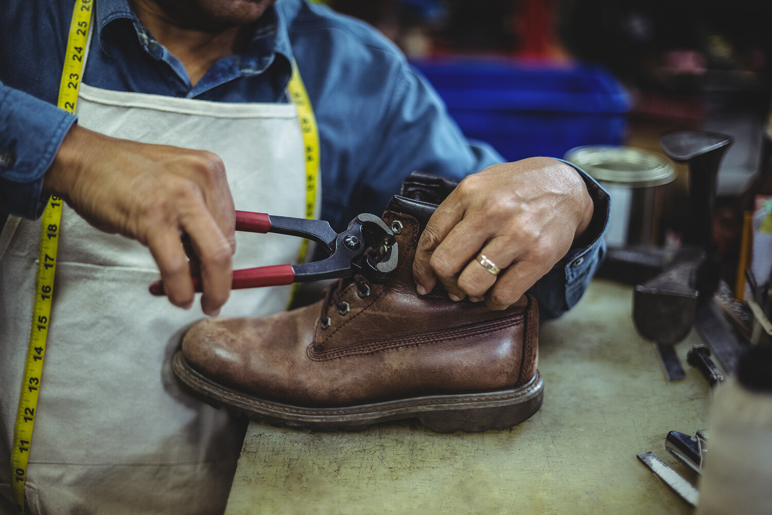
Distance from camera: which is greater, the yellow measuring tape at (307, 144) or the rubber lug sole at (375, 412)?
The more distant is the yellow measuring tape.
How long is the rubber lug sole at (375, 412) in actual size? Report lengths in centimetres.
Around 28.9 cm long.
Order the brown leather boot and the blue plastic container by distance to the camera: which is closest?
The brown leather boot is closer.
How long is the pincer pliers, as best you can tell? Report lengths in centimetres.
It's about 19.2 cm long.
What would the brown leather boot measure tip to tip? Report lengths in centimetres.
Best guess, 29.6 cm.
